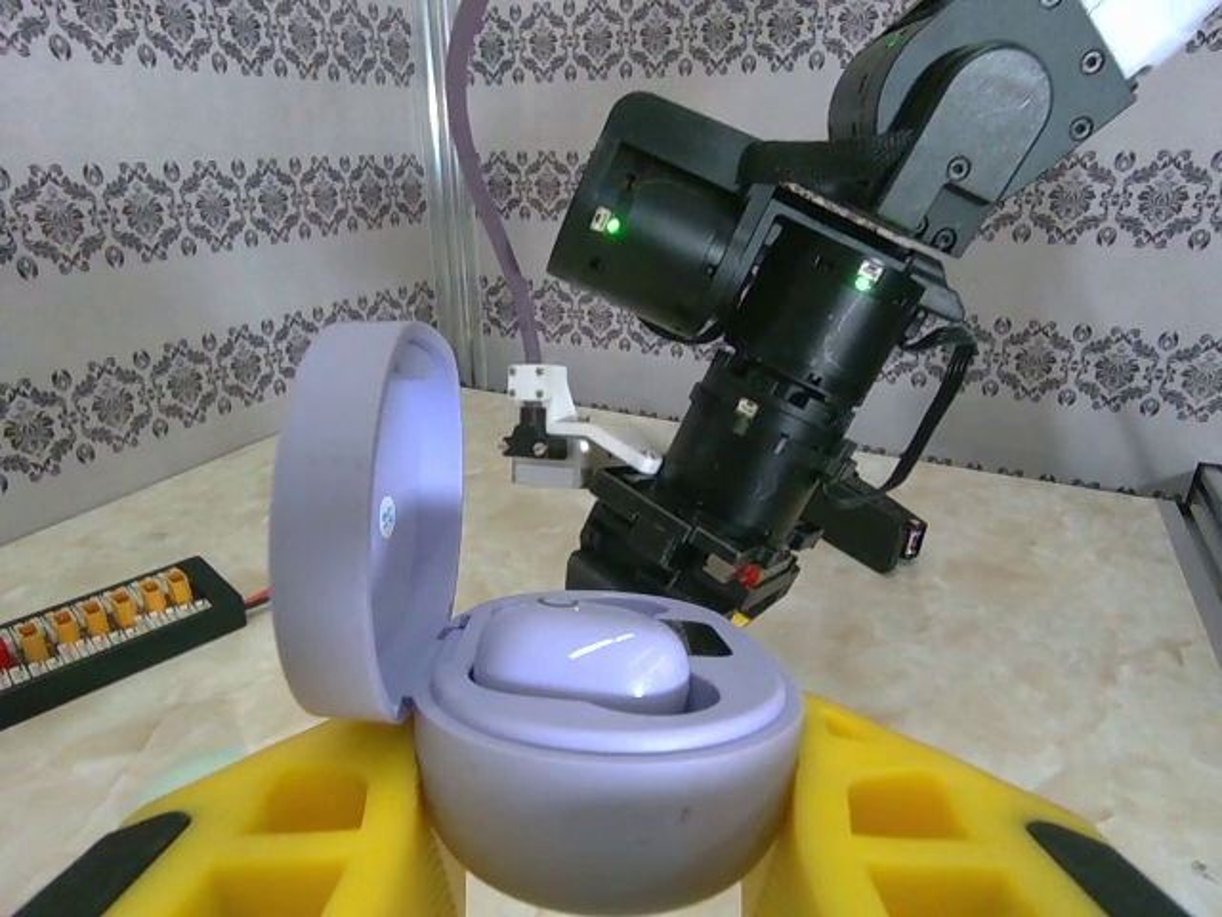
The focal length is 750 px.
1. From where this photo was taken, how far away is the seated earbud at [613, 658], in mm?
I'd estimate 75 millimetres.
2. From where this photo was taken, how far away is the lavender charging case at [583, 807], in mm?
I'd estimate 63 millimetres.
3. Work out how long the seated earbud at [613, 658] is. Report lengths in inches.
Roughly 0.8 inches.
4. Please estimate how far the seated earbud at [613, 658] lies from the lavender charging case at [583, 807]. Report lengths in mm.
15 millimetres or so.
